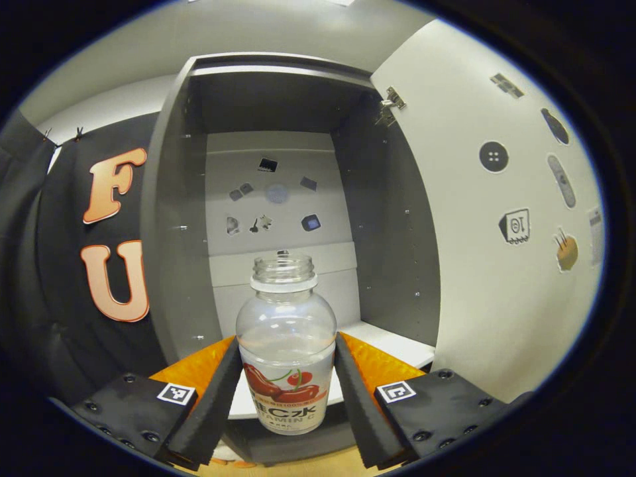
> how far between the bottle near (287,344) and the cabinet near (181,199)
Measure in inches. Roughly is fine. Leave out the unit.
10
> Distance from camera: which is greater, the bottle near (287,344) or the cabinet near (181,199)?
cabinet
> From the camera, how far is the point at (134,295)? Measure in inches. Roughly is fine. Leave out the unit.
19
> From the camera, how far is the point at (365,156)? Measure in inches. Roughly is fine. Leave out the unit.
18
